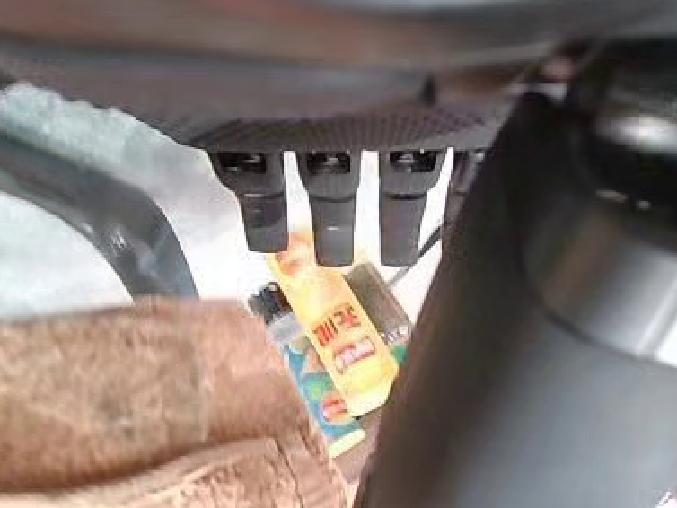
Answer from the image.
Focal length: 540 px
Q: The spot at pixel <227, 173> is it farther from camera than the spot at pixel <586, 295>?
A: Yep.
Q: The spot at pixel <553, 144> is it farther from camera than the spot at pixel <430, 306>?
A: Nope.
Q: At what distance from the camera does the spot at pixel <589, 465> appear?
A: 6.3 cm.
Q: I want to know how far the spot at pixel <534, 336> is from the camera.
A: 5.9 cm.
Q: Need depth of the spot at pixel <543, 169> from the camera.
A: 5.7 cm.
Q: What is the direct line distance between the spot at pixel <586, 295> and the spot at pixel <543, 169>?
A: 1.4 cm.
